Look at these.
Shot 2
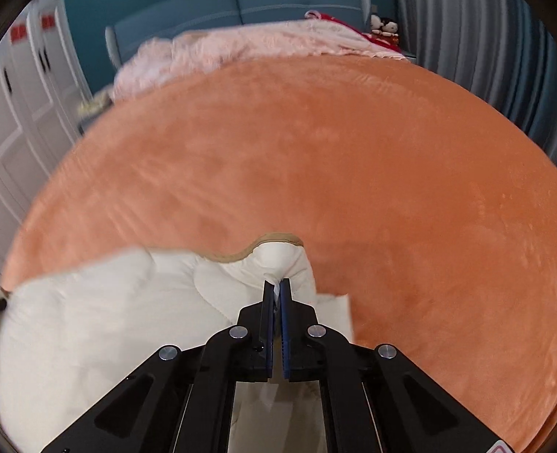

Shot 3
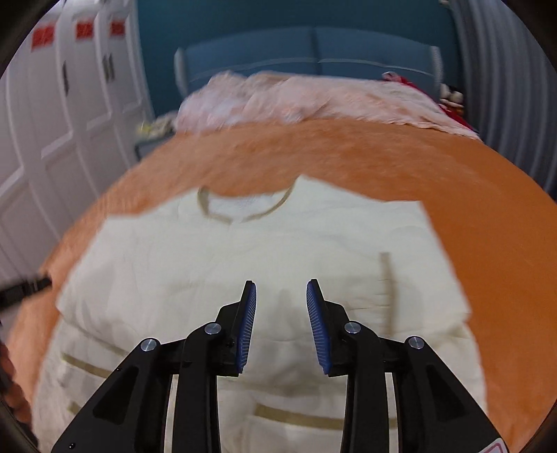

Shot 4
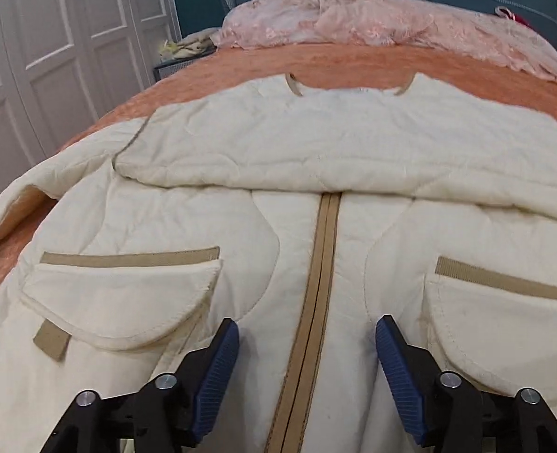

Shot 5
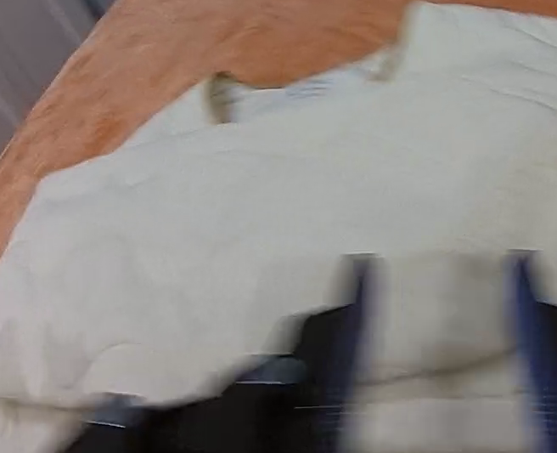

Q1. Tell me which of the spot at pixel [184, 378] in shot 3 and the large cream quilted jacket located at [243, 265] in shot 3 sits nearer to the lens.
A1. The spot at pixel [184, 378] in shot 3

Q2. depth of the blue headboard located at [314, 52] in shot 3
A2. 988 mm

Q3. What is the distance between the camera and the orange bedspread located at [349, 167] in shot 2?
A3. 267 mm

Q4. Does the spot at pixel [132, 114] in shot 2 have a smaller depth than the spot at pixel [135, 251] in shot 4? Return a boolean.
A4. False

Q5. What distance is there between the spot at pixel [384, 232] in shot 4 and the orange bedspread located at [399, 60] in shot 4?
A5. 604 mm

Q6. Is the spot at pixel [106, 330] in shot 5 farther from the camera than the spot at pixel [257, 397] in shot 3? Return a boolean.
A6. True

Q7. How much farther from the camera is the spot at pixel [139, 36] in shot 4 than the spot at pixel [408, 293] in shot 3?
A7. 1034 mm

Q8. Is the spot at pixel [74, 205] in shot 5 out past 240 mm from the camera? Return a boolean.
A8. True

